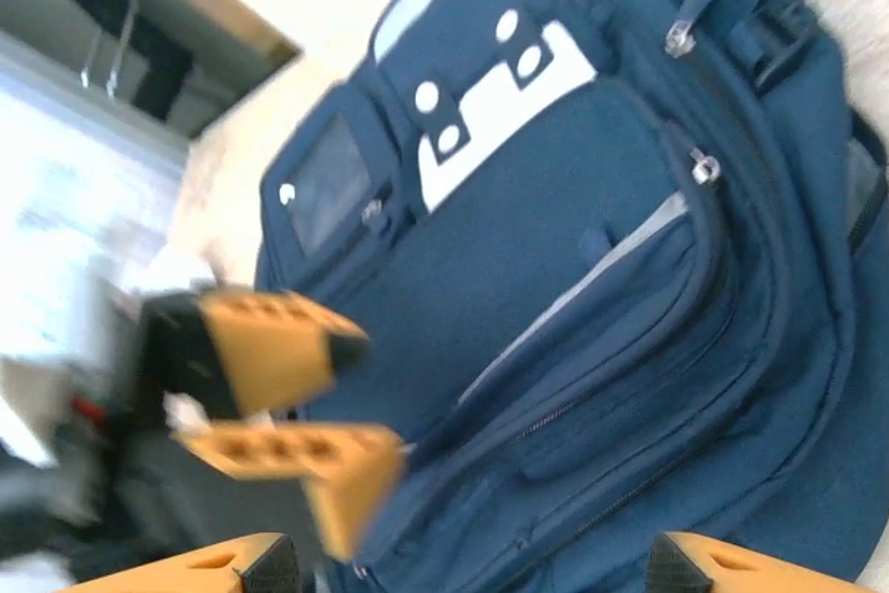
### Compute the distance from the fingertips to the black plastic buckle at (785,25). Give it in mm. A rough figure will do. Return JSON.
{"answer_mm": 244}

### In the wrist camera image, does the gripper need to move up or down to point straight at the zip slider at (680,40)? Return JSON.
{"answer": "up"}

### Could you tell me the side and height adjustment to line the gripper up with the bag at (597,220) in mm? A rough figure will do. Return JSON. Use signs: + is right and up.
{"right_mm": 50, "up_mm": 13}

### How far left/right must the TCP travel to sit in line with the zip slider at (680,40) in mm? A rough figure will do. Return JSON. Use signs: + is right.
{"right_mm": 90}

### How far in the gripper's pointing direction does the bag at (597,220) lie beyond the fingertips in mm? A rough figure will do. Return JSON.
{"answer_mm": 168}

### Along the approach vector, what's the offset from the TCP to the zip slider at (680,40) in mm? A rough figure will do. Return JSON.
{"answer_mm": 220}

